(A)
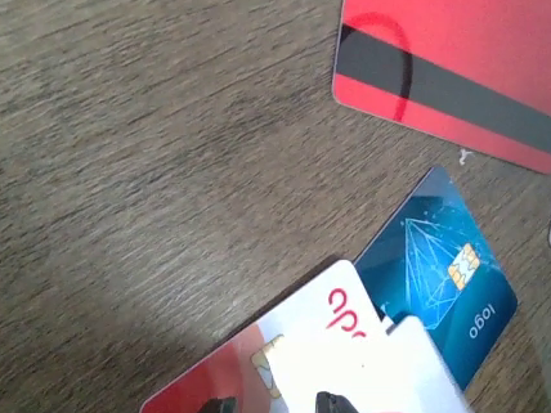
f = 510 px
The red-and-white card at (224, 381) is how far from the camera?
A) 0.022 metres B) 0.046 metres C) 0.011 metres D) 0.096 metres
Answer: D
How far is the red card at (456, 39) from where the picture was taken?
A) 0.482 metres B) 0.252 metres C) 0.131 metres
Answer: C
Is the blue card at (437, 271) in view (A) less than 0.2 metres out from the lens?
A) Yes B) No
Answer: A
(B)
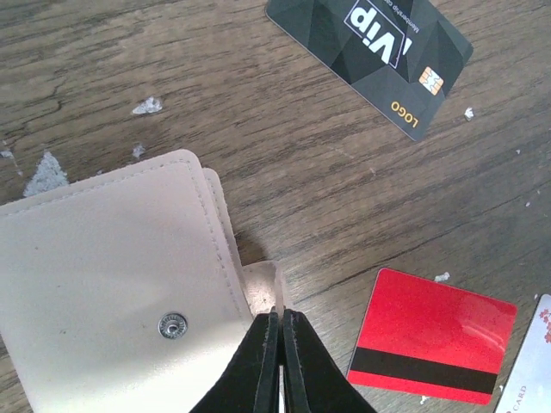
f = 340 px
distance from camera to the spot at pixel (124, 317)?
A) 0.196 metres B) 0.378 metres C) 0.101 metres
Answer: C
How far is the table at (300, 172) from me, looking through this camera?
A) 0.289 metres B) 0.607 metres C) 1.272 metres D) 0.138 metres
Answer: D
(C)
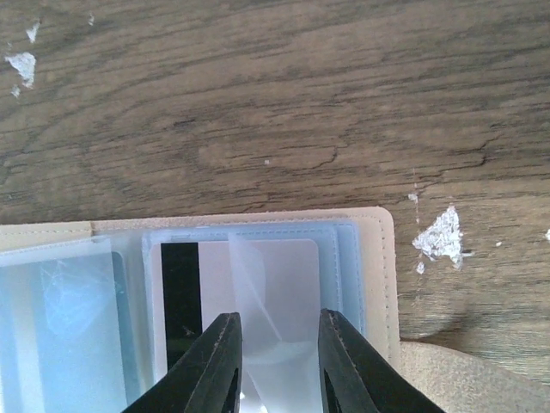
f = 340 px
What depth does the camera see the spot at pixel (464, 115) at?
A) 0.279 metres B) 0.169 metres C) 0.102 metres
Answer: C
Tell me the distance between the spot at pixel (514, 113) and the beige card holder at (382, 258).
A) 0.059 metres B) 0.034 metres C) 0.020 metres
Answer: A
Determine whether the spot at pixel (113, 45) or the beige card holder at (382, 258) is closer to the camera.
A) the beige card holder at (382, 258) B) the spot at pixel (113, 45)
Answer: A
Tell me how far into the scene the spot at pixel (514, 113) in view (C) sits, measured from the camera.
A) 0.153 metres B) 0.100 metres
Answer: B
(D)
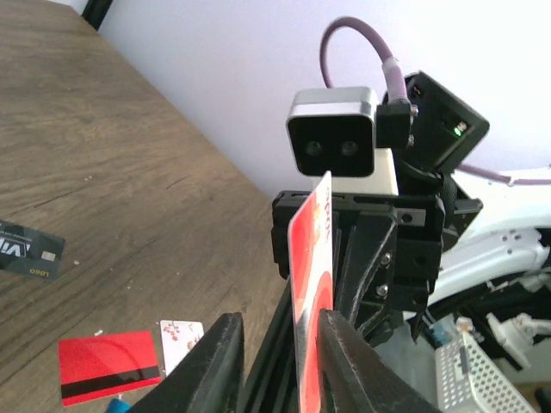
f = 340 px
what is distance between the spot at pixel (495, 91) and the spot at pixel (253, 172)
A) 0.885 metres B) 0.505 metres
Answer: B
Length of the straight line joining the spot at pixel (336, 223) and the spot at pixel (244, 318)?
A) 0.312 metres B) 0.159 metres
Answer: A
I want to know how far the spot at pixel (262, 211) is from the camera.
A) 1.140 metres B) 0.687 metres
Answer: B
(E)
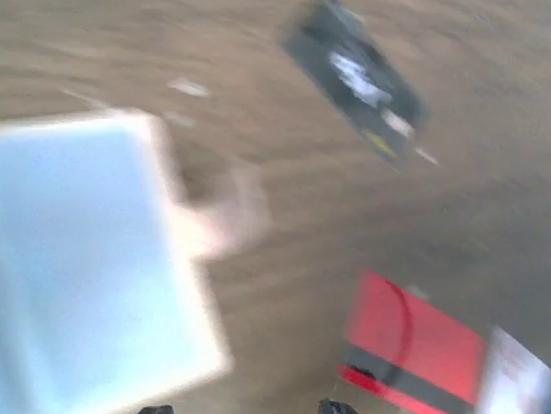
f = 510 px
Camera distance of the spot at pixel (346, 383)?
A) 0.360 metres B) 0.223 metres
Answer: B
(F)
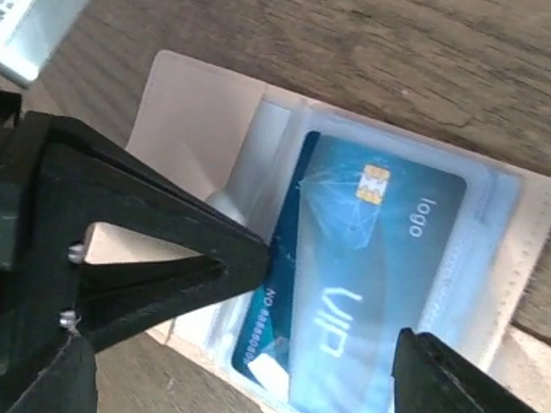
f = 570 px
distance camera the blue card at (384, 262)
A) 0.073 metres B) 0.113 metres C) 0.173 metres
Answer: C
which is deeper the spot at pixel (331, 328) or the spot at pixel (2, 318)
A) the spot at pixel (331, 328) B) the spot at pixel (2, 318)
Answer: A
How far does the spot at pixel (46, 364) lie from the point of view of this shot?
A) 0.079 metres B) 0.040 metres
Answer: A
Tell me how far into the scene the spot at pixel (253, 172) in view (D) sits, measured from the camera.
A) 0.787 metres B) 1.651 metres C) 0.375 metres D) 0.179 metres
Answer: A
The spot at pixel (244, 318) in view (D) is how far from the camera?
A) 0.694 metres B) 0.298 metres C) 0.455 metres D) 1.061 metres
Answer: C
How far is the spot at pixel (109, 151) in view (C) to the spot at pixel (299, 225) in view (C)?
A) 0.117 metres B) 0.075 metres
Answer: B
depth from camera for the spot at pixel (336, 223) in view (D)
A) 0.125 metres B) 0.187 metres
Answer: B
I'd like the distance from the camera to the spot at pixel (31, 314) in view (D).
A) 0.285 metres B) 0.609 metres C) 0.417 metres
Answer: A
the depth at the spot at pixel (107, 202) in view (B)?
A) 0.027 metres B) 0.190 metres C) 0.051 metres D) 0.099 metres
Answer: D
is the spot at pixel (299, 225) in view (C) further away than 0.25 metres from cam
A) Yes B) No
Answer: B
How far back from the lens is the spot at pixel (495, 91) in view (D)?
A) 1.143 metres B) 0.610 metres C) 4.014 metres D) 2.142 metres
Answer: B
